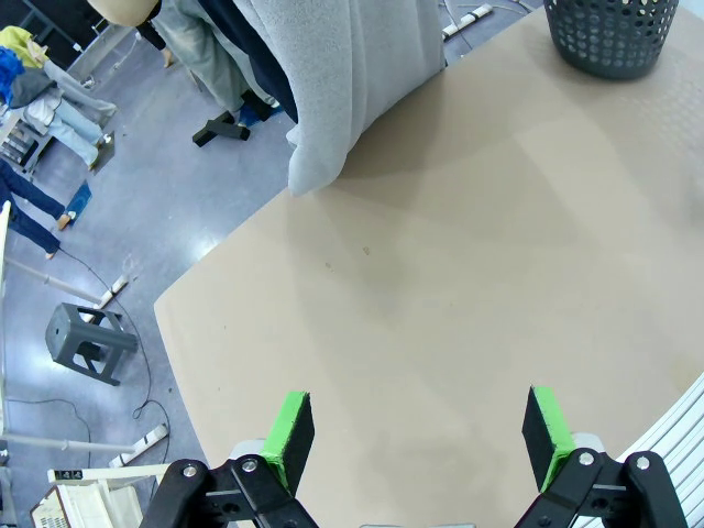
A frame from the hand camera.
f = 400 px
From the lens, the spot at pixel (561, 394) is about 38 cm away.
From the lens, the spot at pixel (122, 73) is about 322 cm away.
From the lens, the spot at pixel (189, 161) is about 215 cm away.
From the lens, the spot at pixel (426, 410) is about 43 cm away.
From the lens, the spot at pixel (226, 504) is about 8 cm away.
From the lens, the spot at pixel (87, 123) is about 249 cm away.
